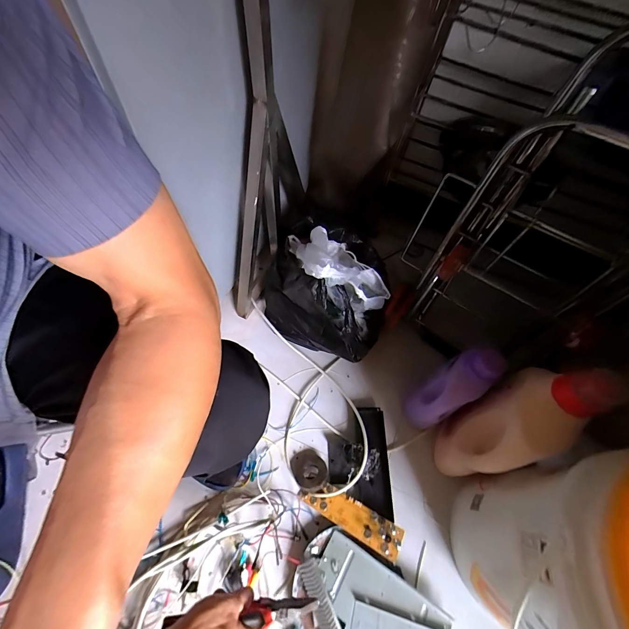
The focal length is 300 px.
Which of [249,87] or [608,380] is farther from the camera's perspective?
[249,87]

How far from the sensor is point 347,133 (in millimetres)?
821

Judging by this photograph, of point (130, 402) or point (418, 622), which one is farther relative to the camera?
point (418, 622)

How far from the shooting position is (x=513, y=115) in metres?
0.603

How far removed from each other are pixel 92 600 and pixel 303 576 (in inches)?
21.09

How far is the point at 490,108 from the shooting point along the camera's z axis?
1.989ft

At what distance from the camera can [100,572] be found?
0.478 ft

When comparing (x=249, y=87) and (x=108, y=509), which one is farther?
(x=249, y=87)

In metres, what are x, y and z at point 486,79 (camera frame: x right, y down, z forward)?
(0.353, -0.481, 0.620)

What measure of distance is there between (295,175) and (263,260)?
256mm

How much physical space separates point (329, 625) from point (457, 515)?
0.974 feet

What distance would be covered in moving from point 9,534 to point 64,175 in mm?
701

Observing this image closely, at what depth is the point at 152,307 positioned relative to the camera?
20.3cm

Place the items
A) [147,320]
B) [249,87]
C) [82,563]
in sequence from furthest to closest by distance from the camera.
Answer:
[249,87], [147,320], [82,563]

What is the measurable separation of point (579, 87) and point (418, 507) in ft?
2.495

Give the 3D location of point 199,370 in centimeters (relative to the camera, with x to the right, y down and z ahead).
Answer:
(-7.5, 3.7, 19.9)

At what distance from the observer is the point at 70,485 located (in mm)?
167

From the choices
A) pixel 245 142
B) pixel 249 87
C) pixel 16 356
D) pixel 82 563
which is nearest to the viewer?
pixel 82 563

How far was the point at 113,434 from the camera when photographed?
0.563ft

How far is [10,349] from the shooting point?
31.8cm

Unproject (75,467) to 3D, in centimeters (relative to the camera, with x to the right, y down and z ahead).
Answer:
(-13.4, 8.6, 17.1)

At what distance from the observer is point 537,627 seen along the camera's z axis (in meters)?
0.393

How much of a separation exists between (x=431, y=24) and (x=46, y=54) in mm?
579
